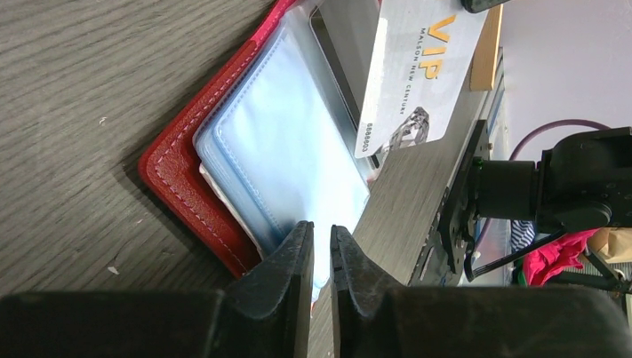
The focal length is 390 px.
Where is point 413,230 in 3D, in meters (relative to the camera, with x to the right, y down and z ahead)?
(0.073, 0.039, 0.285)

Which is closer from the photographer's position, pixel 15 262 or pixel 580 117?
pixel 15 262

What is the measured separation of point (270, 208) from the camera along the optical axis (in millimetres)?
132

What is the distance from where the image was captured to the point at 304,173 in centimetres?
14.7

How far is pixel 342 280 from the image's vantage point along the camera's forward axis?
0.289 feet

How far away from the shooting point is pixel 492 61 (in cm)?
42.0

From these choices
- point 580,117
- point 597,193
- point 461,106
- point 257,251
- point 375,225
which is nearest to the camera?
point 257,251

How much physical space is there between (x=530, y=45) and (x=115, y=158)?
65.1 cm

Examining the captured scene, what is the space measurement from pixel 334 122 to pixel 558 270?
2.919 feet

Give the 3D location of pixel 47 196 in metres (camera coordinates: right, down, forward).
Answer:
(-0.058, 0.004, 0.084)

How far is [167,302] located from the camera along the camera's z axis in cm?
3.4

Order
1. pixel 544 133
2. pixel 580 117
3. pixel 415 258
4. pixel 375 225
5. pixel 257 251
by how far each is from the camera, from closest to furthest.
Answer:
pixel 257 251 < pixel 375 225 < pixel 415 258 < pixel 580 117 < pixel 544 133

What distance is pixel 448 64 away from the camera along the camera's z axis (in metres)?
0.165

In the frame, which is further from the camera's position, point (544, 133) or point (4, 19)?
point (544, 133)

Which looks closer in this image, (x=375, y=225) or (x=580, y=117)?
(x=375, y=225)

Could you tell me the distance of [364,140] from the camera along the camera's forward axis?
0.166m

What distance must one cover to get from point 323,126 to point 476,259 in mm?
337

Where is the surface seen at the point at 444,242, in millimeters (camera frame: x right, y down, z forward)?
(118, 59, 347)

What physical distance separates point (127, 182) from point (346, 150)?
97 mm

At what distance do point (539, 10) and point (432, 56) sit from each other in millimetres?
518

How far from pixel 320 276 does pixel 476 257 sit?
32.0 cm

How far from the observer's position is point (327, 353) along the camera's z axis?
0.612 feet

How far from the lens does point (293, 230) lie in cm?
13.3
